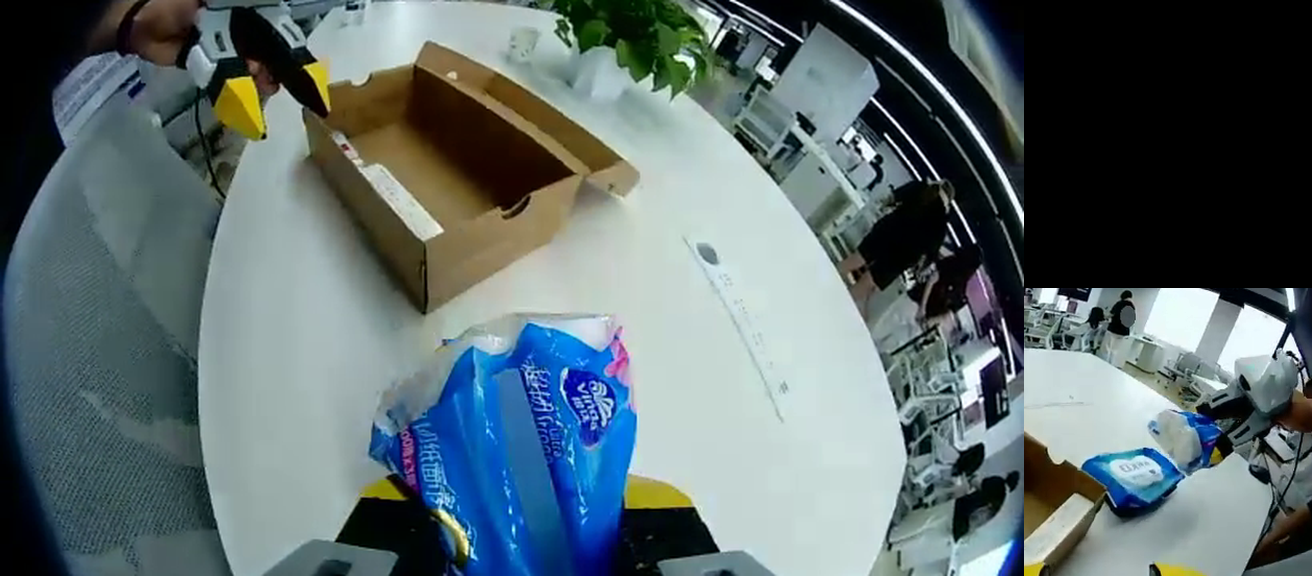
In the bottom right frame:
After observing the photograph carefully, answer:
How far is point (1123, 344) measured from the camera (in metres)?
3.812

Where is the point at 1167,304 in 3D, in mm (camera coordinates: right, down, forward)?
(232, -3369, 5168)

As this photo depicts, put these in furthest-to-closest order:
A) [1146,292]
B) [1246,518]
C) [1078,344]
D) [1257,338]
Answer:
[1146,292] → [1257,338] → [1078,344] → [1246,518]

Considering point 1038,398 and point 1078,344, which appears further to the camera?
point 1078,344

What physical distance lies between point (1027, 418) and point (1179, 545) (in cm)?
39.6

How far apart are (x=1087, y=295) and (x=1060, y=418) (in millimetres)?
3877

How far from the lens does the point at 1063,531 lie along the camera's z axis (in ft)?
0.575

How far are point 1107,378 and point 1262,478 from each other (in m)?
0.705

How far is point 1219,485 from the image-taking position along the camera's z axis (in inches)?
21.40

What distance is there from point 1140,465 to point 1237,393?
20.5 centimetres

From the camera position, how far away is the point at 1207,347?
16.220 ft

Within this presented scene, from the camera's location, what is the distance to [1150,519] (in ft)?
1.108

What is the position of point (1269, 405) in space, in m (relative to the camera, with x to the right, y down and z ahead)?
(0.133, -0.038, 0.261)

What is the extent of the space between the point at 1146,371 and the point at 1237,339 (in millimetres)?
2263

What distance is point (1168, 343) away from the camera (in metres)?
5.119

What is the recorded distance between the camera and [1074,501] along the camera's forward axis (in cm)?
21.6

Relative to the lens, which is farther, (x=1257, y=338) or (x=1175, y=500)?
(x=1257, y=338)

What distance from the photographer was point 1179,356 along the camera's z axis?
485.9 cm

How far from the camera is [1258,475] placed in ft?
2.387

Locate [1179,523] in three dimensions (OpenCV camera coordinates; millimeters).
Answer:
(27, 155, 362)

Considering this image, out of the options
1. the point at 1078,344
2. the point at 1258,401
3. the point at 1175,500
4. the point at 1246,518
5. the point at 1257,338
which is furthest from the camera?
the point at 1257,338

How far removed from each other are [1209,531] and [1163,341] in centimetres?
537.1
